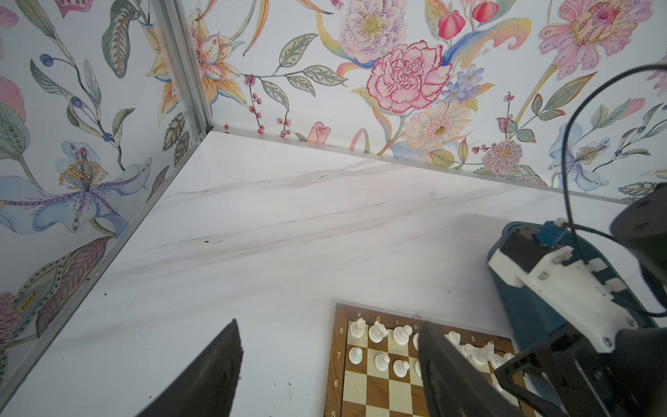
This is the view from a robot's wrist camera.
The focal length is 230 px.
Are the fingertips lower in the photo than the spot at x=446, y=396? no
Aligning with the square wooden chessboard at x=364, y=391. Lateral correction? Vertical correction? 4.0 cm to the right; 20.1 cm down
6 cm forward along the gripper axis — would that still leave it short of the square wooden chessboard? yes
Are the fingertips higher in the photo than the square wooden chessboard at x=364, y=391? yes
